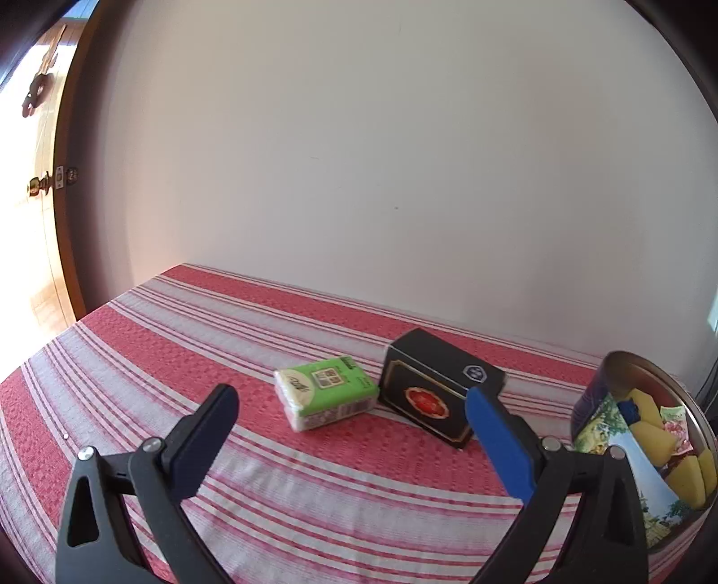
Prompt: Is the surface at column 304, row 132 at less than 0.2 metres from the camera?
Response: no

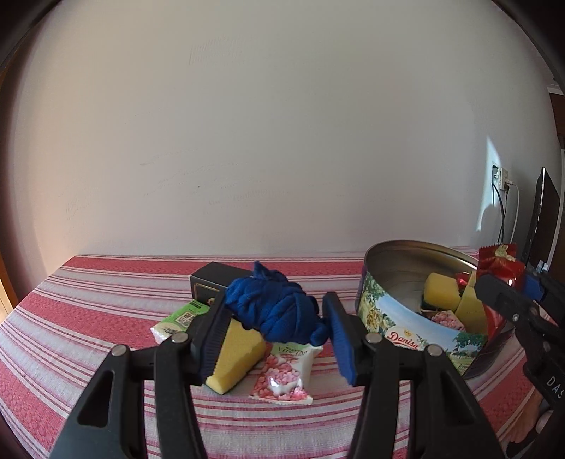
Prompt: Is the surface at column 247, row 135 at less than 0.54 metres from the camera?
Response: yes

